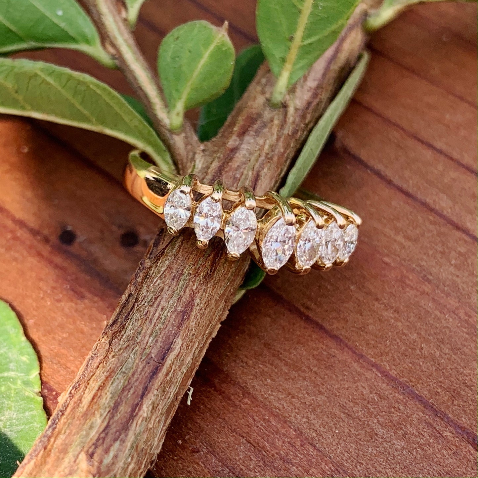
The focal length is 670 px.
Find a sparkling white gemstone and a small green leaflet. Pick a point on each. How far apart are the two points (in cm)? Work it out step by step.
Sparkling white gemstone: pixel (278, 244), depth ≈ 5.6 cm
Small green leaflet: pixel (323, 129), depth ≈ 6.3 cm
Gap across the image ≈ 1.2 cm
Depth gap = 6.3 − 5.6 = 0.7 cm
Distance = √(gap across the image² + depth gap²) = √(1.2² + 0.7²) = 1.4 cm
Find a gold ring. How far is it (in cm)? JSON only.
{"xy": [241, 222], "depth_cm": 5.5}
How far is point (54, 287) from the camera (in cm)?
6.2
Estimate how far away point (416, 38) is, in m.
0.079
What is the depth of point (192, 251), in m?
0.055
